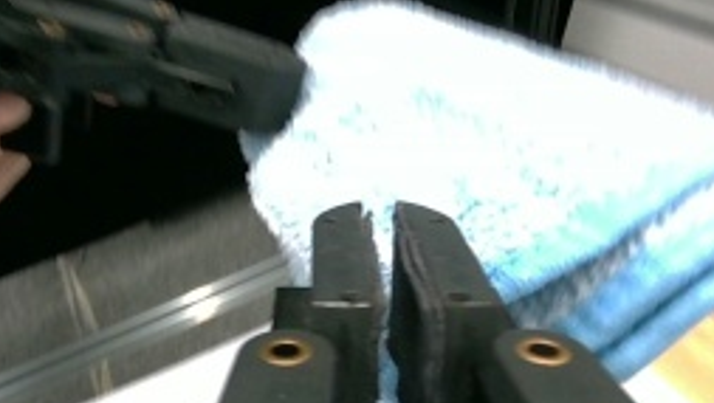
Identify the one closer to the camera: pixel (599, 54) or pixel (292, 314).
Pixel (292, 314)
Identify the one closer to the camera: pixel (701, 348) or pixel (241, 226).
Pixel (701, 348)
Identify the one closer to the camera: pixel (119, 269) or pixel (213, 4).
Pixel (213, 4)
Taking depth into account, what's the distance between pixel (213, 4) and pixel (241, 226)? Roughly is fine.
Approximately 2 feet
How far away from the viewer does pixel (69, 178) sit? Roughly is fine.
Approximately 4 feet
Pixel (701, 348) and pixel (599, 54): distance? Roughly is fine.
Approximately 4 feet
